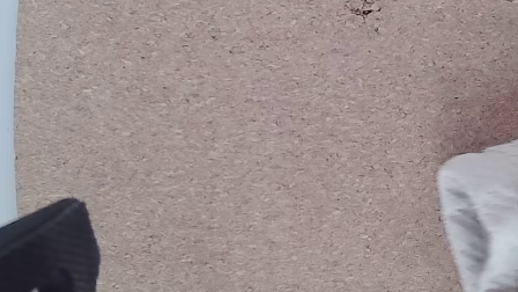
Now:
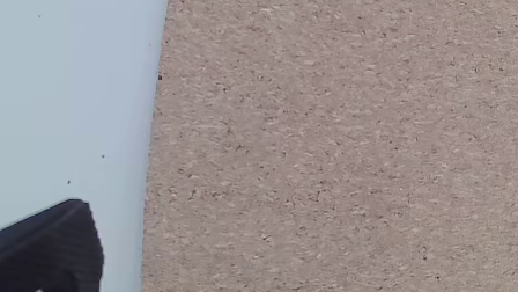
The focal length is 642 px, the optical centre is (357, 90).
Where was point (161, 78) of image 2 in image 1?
[17, 158]
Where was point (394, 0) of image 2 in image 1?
[193, 67]
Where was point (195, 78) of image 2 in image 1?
[41, 155]
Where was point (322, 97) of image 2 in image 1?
[140, 163]
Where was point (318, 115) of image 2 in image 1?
[140, 179]
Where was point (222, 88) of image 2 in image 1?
[62, 162]
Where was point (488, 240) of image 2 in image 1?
[312, 278]
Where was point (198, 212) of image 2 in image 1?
hidden
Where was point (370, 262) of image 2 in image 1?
out of view
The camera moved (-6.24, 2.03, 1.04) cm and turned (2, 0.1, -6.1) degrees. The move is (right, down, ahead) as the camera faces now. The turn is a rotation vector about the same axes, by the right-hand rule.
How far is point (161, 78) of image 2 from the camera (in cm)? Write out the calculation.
In image 1: (17, 158)
Lens distortion: too large to triangulate
Depth ≈ 17.7 cm
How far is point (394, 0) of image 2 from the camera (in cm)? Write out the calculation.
In image 1: (193, 67)
Lens distortion: small
With the camera's turn undone = (193, 67) rotated by (-2, -0.1, 6.1) degrees = (194, 72)
Disparity in x = 194 - 394 = -200 px
Pixels from centre = 194 - 357 = -163 px
Depth = (focal length × move right - pixels from centre × move ahead) / disparity = (642 × (-6.24) - (-163) × 1.04) / (-200) = (-4006.08 - (-169.52)) / (-200) = -3836.56 / (-200) = 19.2 cm
